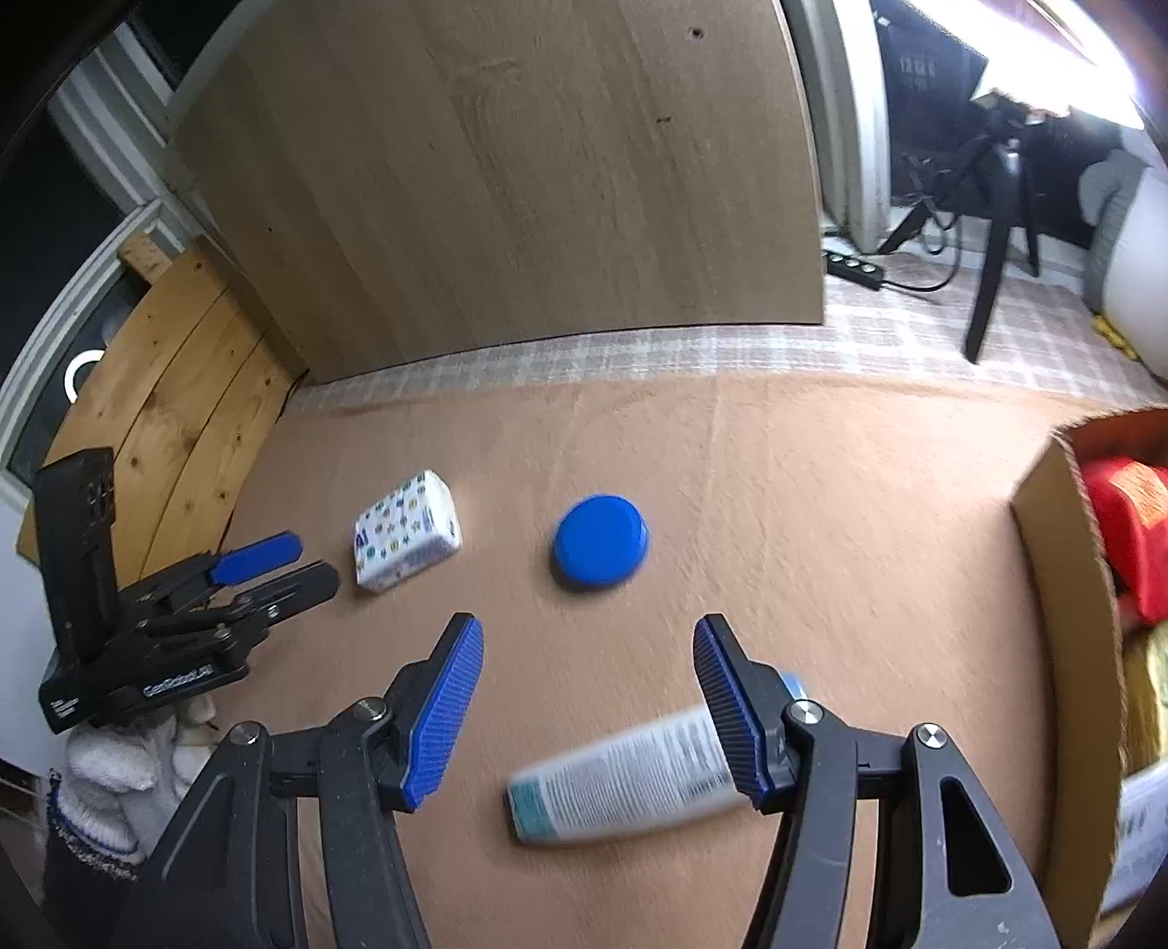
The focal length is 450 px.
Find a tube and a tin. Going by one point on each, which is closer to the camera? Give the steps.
Tube: pixel (628, 778), depth ~ 16.1 cm
Tin: pixel (601, 542), depth ~ 23.4 cm
Comparison: 16.1 < 23.4
Closer: tube
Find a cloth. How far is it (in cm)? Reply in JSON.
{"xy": [804, 512], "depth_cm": 21.4}
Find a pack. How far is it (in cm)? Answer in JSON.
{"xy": [406, 541], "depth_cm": 26.5}
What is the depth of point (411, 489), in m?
0.283
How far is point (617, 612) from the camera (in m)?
0.227
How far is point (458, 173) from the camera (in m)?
0.245
